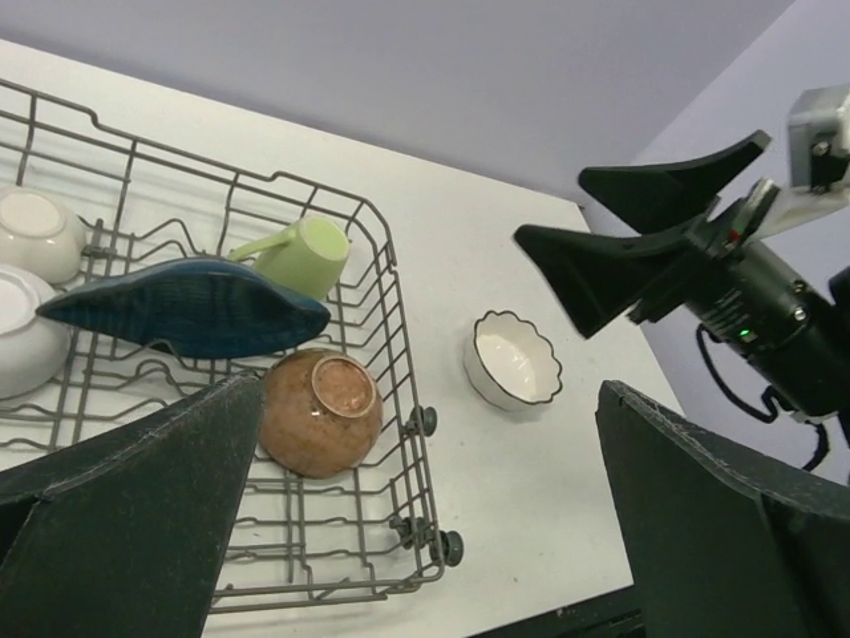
Does the gripper overshoot the blue dish at column 198, row 306 with its fingertips when it advances 4.4in in its pointing direction?
No
Direction in the image for moving the brown bowl at column 323, row 415 to the blue dish at column 198, row 306? Answer up or down.
Up
If the robot picked up the brown bowl at column 323, row 415 and carried it over to the mug at column 303, row 258, would it move up or down in the image?
Up
Is the mug at column 303, row 258 positioned to the left of the end effector?
Yes
In the direction the gripper is pointing, would moving 9in leave the fingertips short of the brown bowl at column 323, row 415?
No
To align with the stationary gripper, must the blue dish at column 198, row 306 move right?
Yes
Please indicate whether the brown bowl at column 323, row 415 is to the right or left of the gripper jaws in the image.
Left
